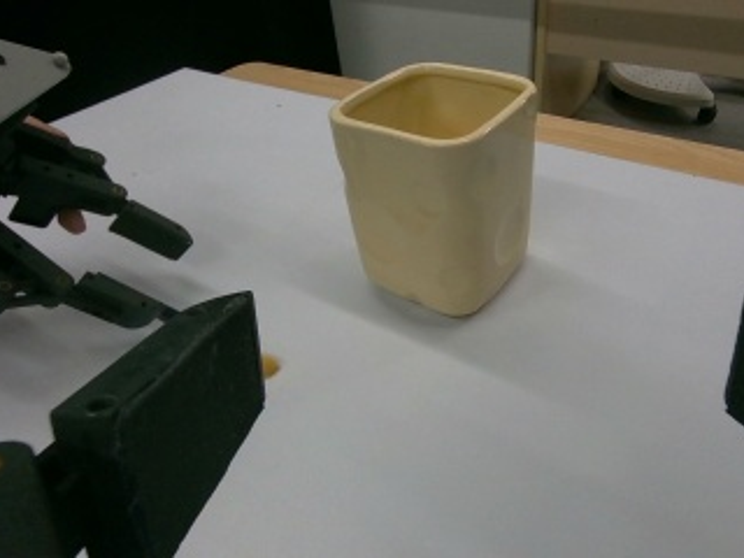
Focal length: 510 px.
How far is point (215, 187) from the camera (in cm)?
40.7
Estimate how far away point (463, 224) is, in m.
0.234
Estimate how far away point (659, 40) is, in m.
1.291
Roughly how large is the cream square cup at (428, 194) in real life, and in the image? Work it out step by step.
True size ≈ 13.0 cm
Opposite edges: (422, 304), (436, 65)
Size in pixels = √((436 - 422)² + (304 - 65)²) = 239 px
